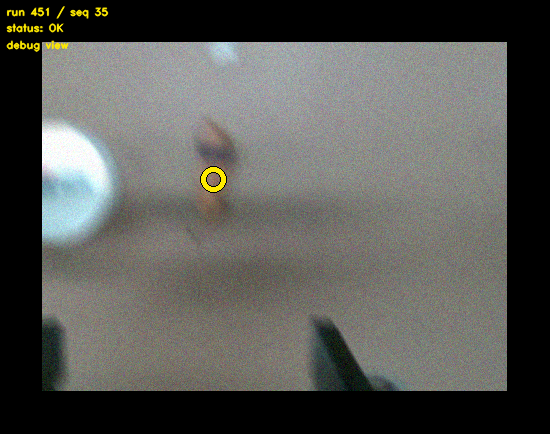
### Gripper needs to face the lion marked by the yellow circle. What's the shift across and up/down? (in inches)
Slide 0.3 inches to the right and 1.3 inches up.

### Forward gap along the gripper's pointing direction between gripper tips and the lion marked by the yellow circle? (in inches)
9.6 inches from the fingertips.

